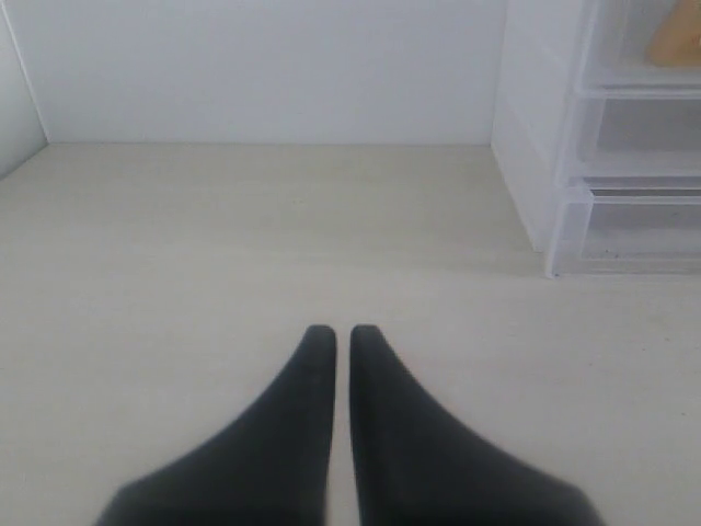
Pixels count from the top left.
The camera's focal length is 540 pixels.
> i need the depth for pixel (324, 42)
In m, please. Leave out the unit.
0.615
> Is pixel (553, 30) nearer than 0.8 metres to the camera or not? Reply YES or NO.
YES
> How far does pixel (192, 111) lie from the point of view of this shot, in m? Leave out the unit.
0.678
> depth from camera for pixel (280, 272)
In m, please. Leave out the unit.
0.461
